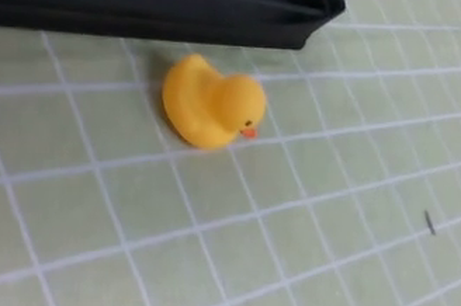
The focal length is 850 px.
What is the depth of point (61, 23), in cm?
40.8
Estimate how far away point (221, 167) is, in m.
0.457
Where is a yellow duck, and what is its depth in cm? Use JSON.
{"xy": [211, 107], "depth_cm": 43.3}
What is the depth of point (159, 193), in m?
0.416
